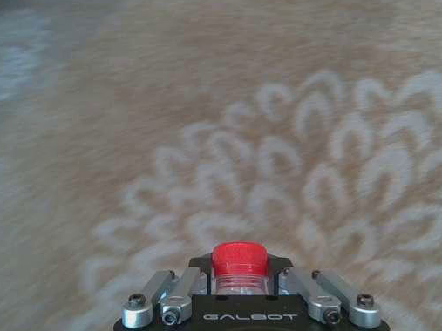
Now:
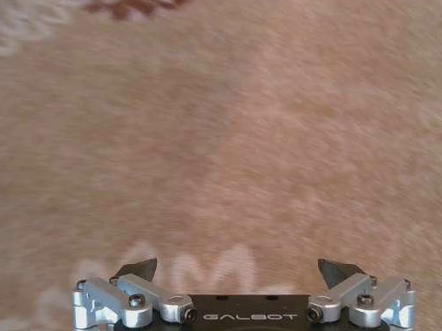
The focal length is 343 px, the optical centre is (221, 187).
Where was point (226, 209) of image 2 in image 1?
[414, 43]
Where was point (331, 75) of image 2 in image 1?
out of view
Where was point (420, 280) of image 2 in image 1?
out of view
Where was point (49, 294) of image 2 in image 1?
[235, 107]
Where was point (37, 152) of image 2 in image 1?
[225, 14]
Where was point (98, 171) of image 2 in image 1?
[281, 22]
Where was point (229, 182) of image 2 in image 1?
[418, 22]
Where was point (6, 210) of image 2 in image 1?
[199, 52]
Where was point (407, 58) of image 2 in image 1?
out of view
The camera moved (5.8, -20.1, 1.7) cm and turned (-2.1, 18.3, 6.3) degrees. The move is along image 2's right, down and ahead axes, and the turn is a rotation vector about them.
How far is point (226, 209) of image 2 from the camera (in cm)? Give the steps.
Same point in image 1: (414, 43)
Lens distortion: small
Without the rotation = (414, 43) rotated by (2.1, -18.3, -6.3) degrees = (275, 31)
Parallax in y = 31 − 209 = -178 px
Pixels from centre = 31 − 187 = -156 px
Depth = (focal length × move down − pixels from centre × move ahead) ÷ parallax = (343 × (-20.1) − (-156) × 1.7) ÷ (-178) = (-6894.3 − (-265.2)) ÷ (-178) = -6629.1 ÷ (-178) = 37.2 cm
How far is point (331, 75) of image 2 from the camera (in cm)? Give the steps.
Same point in image 1: out of view, so can't triangulate
Estimated depth ≈ 44.5 cm
